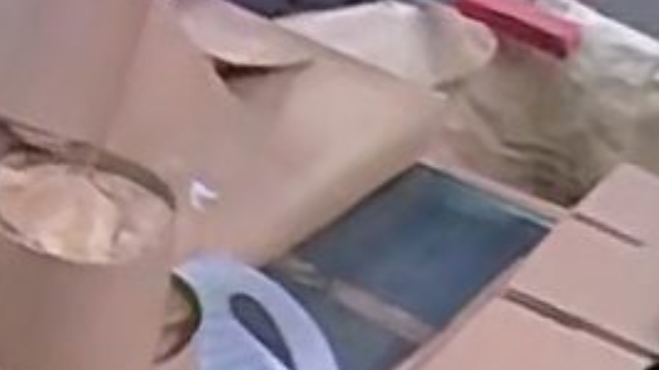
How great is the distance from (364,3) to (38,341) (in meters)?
0.85

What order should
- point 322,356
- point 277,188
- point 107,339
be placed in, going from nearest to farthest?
1. point 107,339
2. point 322,356
3. point 277,188

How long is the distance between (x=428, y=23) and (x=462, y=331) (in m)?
0.66

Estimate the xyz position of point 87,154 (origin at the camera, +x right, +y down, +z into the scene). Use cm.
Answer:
(-11.6, -1.5, 72.5)

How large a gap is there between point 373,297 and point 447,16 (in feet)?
1.90

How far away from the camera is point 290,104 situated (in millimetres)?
1026

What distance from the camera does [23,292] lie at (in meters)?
0.68

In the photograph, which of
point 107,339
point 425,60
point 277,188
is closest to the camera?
point 107,339

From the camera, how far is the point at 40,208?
2.296 ft

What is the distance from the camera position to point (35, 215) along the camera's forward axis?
0.70 metres

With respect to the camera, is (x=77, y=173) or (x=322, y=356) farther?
(x=322, y=356)

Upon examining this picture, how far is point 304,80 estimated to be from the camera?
1.05 meters

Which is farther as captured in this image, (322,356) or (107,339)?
(322,356)

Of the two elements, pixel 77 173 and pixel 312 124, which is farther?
pixel 312 124

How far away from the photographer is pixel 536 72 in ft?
4.92

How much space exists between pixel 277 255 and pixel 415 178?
191mm

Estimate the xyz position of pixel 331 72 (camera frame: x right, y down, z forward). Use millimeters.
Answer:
(1, -79, 1079)

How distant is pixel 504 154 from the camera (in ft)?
5.39

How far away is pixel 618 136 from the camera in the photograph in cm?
150.4

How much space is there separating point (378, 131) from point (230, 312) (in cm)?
17.1

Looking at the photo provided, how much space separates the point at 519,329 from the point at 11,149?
31.4cm

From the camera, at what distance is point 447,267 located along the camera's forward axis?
3.368 ft

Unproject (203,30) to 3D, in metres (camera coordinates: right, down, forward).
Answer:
(-0.090, -0.111, 1.095)
